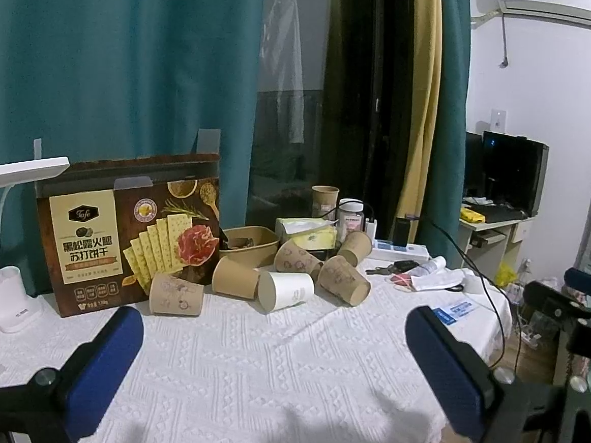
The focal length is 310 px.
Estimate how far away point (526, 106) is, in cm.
151.4
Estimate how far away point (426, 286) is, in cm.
62.1
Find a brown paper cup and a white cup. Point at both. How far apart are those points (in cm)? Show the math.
Brown paper cup: pixel (340, 278), depth ≈ 57.4 cm
White cup: pixel (281, 289), depth ≈ 52.4 cm
Difference in the image plane ≈ 11.4 cm
Depth difference = 57.4 - 52.4 = 5.0 cm
Total distance = √(difference in the image plane² + depth difference²) = √(11.4² + 5.0²) = 12.4 cm
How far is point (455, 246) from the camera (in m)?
1.16
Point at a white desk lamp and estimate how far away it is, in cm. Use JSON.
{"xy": [9, 292], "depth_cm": 39.5}
